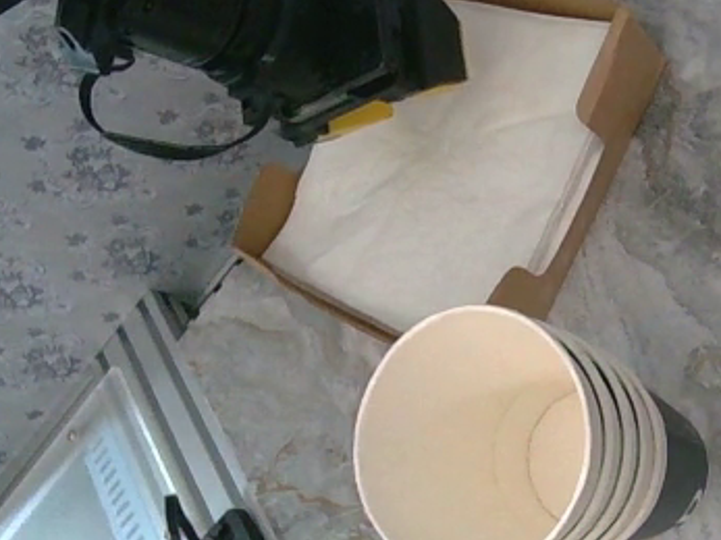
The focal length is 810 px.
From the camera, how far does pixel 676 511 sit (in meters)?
0.325

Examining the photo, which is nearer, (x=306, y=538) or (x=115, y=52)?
(x=115, y=52)

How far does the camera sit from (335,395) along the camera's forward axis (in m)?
0.532

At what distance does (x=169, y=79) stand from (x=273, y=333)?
0.606 ft

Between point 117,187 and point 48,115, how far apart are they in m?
0.075

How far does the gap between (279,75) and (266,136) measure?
0.268m

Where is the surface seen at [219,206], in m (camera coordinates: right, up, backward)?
(-0.109, 0.049, -0.671)

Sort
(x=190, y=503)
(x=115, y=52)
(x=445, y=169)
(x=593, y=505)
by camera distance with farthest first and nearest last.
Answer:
(x=190, y=503)
(x=445, y=169)
(x=115, y=52)
(x=593, y=505)

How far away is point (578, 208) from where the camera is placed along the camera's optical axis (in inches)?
16.89

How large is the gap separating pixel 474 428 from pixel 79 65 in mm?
216

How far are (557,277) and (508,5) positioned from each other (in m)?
0.168

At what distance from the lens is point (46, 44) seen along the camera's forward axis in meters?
0.528

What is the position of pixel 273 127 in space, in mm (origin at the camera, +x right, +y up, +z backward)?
(-64, 108, -645)

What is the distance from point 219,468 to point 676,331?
13.29 inches

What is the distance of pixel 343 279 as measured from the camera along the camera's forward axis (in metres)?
0.504

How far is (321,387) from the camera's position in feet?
1.778

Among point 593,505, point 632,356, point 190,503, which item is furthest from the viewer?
point 190,503

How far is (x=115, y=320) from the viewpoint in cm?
69.9

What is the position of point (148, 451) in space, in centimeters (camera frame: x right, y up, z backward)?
(-15.9, -13.9, -63.7)

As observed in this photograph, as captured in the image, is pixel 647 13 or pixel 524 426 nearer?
pixel 524 426

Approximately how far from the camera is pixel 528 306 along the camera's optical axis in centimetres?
42.9

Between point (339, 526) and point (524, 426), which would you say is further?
point (339, 526)

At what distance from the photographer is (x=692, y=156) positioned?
41.6 centimetres
